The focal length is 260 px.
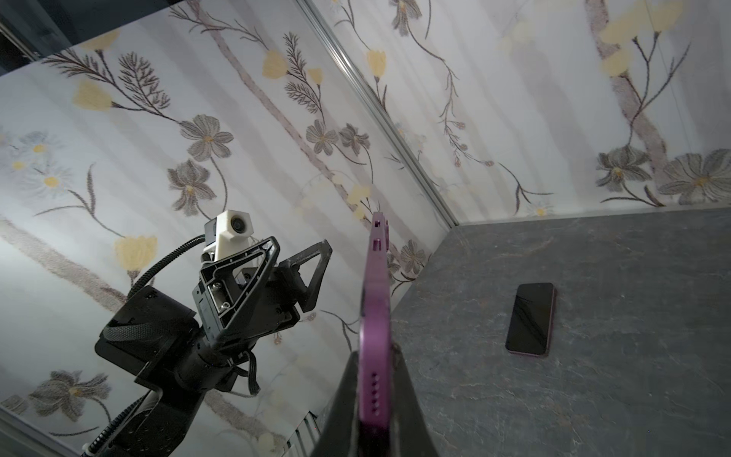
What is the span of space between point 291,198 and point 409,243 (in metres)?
0.42

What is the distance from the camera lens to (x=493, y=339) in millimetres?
517

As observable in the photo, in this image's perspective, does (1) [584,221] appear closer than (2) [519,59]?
No

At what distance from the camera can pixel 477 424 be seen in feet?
1.39

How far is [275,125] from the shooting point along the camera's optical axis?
2.376 feet

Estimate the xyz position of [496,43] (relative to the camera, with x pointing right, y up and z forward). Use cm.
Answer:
(25.3, 34.3, 54.2)

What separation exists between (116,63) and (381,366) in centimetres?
83.9

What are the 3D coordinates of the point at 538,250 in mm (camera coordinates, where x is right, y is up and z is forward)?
(385, -69, 613)

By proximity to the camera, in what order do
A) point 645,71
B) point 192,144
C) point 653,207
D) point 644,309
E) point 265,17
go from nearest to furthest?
point 644,309
point 645,71
point 653,207
point 192,144
point 265,17

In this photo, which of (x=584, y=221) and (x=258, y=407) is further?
(x=258, y=407)

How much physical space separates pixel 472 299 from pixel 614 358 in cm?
28.0

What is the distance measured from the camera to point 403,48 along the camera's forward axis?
67.9cm

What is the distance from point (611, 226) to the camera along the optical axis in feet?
1.75

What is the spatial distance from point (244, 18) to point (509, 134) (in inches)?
29.74

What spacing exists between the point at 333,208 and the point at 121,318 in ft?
1.84

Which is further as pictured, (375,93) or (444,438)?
(375,93)

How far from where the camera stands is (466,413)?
17.64 inches

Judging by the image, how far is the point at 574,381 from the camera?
0.38 m

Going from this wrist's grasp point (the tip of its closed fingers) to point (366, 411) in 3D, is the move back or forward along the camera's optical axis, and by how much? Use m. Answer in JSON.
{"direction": "back", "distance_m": 0.029}

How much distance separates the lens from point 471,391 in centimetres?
47.0

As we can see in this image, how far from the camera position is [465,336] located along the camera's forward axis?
565 mm

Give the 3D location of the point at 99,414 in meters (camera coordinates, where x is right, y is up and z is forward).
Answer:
(-0.553, -0.368, 0.520)

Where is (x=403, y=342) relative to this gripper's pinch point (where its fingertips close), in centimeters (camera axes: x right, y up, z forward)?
(7.5, -25.2, 58.3)

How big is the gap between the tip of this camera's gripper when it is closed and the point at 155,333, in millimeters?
288

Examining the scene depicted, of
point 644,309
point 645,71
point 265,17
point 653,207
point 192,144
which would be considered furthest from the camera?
point 265,17

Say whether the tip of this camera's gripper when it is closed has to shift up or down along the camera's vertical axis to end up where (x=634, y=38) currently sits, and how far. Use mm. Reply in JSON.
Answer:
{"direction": "up", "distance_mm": 321}

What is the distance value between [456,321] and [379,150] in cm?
54.6
